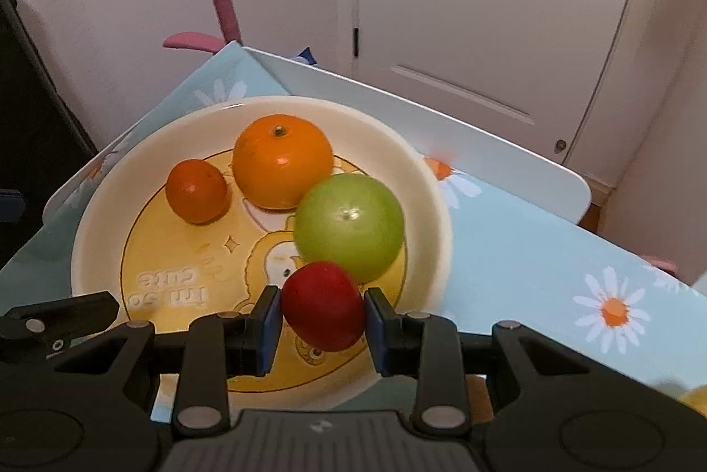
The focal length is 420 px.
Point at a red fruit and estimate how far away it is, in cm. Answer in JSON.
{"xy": [323, 314], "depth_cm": 12.7}
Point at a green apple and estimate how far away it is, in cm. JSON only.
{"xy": [349, 228], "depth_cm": 17.6}
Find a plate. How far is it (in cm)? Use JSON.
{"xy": [92, 240], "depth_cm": 20.6}
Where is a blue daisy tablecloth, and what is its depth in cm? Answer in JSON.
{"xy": [537, 257], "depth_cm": 21.7}
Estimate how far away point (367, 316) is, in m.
0.13
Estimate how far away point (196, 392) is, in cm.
6.5
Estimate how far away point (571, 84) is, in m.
0.94
